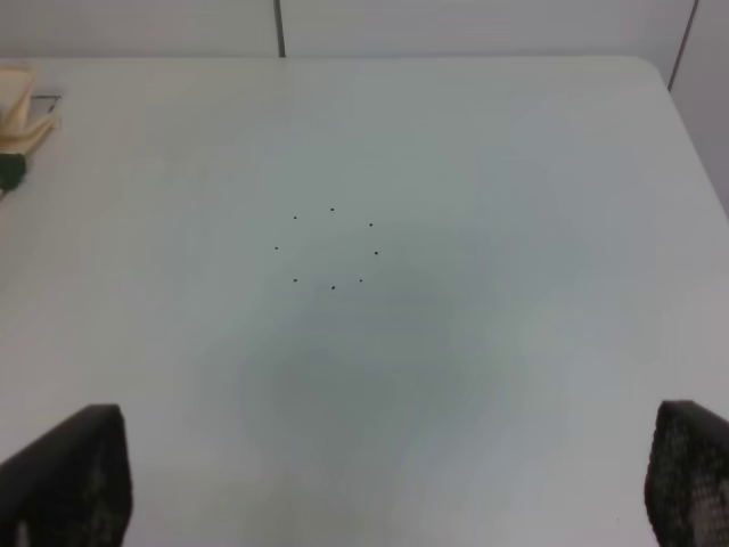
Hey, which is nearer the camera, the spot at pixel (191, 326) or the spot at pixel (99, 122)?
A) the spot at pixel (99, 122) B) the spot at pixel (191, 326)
B) the spot at pixel (191, 326)
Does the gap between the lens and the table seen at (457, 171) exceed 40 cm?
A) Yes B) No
A) Yes
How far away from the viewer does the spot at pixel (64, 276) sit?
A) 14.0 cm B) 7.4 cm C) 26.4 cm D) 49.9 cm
D) 49.9 cm
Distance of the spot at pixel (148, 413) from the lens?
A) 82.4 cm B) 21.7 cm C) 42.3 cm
C) 42.3 cm
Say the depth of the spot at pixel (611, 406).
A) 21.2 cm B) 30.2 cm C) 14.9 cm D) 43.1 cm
D) 43.1 cm
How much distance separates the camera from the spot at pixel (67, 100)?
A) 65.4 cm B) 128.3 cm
A) 65.4 cm
